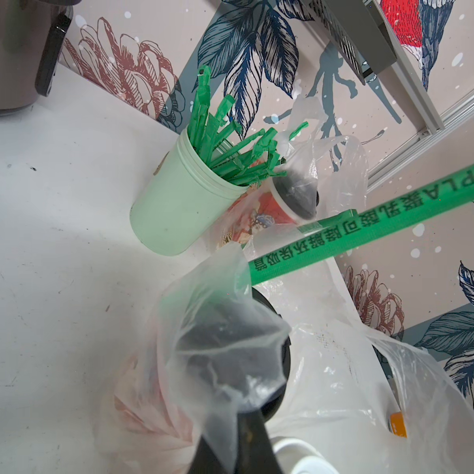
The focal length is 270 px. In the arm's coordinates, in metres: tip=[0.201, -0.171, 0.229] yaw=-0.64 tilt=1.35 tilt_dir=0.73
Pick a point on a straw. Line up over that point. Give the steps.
Straw: at (352, 231)
Going straight down, the gripper lands at: (50, 463)
Offset right in the picture ≈ 0.010 m
Offset up in the picture ≈ 0.036 m
Picture right, in the arm's axes = (cos(yaw), sin(yaw)) = (cos(-0.64), sin(-0.64)) = (0.802, -0.597)
Picture up, in the arm's axes = (-sin(yaw), cos(yaw)) = (0.597, 0.802)
Move = offset right * picture right + offset up * picture up = 0.010 * (0.802, -0.597) + 0.036 * (0.597, 0.802) = (0.030, 0.023) m
Goal = tip + move = (0.201, -0.171) + (0.030, 0.023) = (0.231, -0.148) m
Length of the move = sqrt(0.030^2 + 0.023^2) = 0.038 m
Lined up before moving (within 0.02 m)? 0.038 >= 0.02, so no
